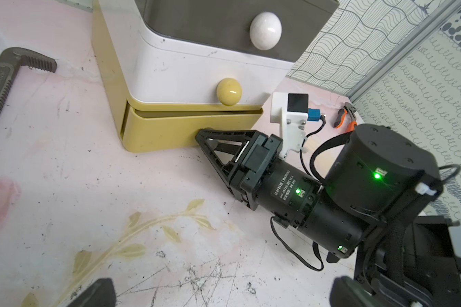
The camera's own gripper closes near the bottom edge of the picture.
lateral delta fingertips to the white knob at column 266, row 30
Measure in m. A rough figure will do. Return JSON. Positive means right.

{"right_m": 0.04}

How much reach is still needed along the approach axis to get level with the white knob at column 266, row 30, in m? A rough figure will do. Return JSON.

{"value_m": 0.17}

